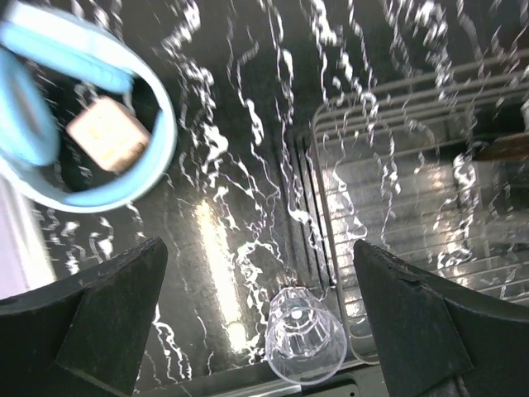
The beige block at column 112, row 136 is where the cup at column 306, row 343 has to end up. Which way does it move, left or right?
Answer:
left
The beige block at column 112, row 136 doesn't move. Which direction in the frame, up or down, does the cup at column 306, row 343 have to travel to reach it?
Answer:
up
